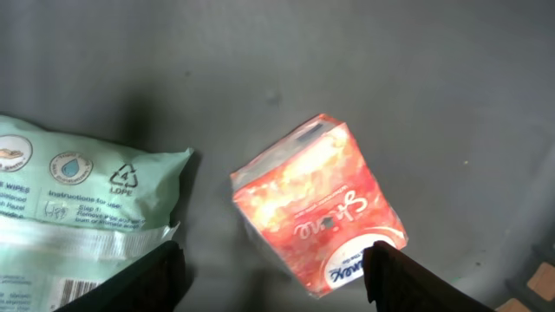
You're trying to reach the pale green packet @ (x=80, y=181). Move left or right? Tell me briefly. From what I can see, left.
